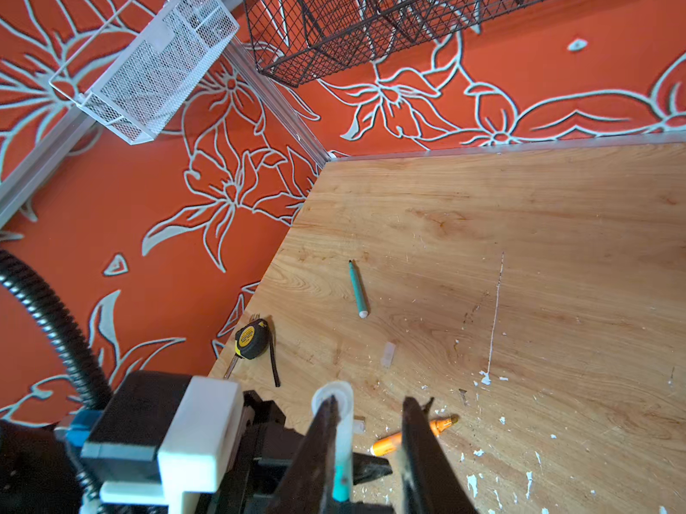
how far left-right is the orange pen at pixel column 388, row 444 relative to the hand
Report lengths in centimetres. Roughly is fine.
3 centimetres to the right
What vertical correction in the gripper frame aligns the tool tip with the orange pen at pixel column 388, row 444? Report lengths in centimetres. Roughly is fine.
30 centimetres down
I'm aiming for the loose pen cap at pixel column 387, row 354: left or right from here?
right
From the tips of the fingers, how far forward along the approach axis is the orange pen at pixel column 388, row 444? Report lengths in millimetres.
169 millimetres
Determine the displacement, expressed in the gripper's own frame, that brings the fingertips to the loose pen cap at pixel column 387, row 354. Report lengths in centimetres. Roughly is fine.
3 centimetres to the right, 25 centimetres down, 27 centimetres forward
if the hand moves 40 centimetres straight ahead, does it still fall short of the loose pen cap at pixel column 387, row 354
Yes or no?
no
